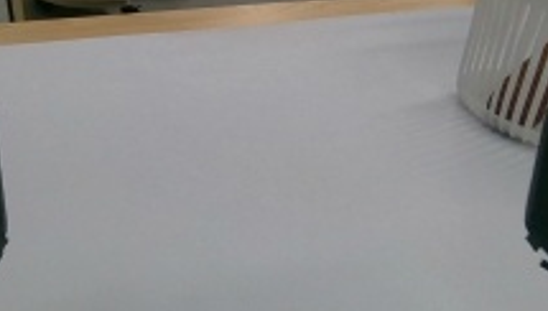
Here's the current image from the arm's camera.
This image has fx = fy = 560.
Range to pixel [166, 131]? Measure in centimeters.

It's about 31.2 cm away.

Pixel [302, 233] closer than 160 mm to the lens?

no

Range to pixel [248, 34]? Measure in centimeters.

About 43.3 cm.

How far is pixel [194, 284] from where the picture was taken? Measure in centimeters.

22.6 cm or so.

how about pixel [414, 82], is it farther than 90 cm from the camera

no

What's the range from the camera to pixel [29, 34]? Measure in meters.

Pixel [29, 34] sits about 0.440 m away.

